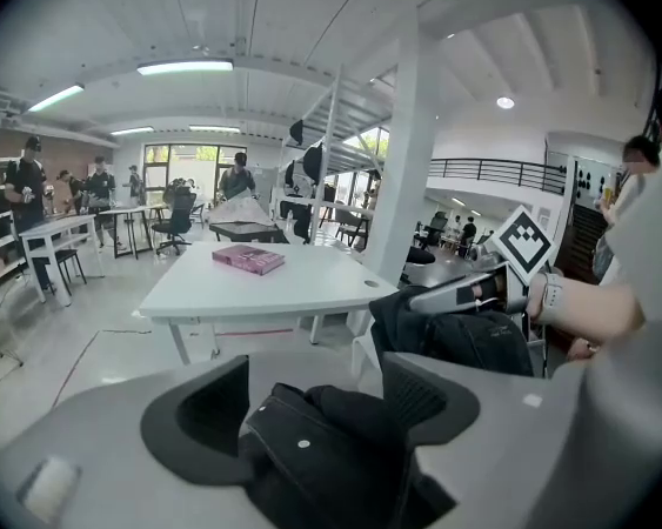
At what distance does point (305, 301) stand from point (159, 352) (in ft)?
4.07

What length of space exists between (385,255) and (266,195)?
5273 mm

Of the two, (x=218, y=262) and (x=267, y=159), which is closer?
(x=218, y=262)

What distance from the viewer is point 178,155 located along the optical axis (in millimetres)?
3802

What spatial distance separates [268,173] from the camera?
5.12 metres

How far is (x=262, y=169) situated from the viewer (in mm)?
5002

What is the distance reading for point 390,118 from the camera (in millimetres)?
1286

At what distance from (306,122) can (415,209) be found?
1490 millimetres

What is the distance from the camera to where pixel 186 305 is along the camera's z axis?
34.2cm

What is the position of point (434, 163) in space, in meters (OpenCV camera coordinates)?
(4.792, -4.623, 7.057)

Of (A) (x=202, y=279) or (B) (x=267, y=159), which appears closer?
(A) (x=202, y=279)

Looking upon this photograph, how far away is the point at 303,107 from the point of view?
2926 millimetres

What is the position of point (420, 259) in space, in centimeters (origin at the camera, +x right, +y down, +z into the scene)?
(89.9, -5.7, 170.2)

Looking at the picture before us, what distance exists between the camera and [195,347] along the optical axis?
0.96 metres

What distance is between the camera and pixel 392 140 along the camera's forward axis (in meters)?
1.11

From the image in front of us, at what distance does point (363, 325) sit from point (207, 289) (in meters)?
1.24

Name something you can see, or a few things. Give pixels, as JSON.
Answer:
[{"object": "garment", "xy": [335, 443]}]

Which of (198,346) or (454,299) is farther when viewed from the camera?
(198,346)
